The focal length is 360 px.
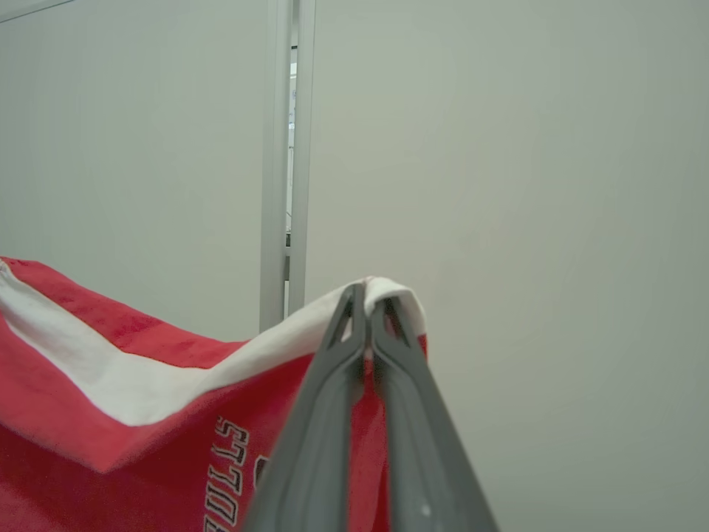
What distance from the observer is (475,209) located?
508mm

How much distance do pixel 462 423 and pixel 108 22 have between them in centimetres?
96.2

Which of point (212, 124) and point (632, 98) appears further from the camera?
point (212, 124)

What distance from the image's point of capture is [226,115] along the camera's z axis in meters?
0.62

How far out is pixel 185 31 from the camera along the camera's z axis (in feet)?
2.11

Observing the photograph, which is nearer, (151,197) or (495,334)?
(495,334)

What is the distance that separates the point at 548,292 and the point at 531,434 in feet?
0.63

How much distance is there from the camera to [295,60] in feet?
1.93

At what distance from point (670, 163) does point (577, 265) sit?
0.540ft

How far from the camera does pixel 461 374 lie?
516 millimetres

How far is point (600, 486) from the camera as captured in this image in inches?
18.31

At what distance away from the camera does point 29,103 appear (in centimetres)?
76.1

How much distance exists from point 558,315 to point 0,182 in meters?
1.14

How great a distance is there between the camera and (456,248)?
1.694 feet

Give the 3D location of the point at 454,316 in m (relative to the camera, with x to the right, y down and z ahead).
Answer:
(0.143, 0.072, 0.518)

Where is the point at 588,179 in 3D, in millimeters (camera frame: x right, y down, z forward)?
(304, -111, 464)

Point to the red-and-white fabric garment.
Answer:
(69, 383)
